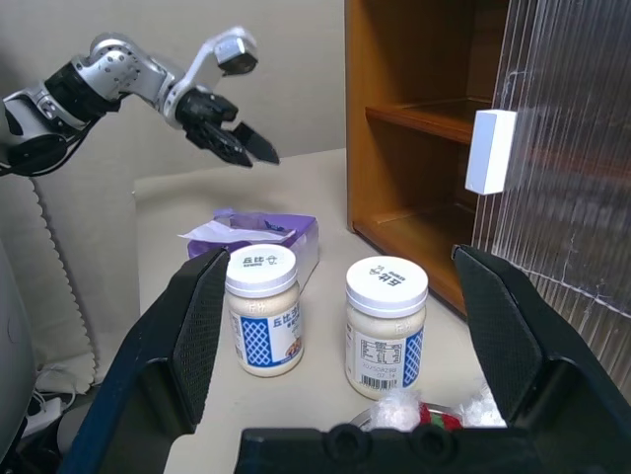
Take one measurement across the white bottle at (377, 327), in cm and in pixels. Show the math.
Actual size ≈ 4.9 cm
Endpoints: (347, 327), (423, 328)
Size in the image = √((423 − 347)² + (328 − 327)²) = 76 px
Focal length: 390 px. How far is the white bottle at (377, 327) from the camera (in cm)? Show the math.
Distance = focal length × actual size ÷ size in the image = 390 × 4.9 ÷ 76 = 25.1 cm
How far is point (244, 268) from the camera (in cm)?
27.5
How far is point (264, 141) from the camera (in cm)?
44.7
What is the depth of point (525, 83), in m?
0.234
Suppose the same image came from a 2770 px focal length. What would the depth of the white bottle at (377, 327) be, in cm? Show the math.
Distance = focal length × actual size ÷ size in the image = 2770 × 4.9 ÷ 76 = 178.6 cm
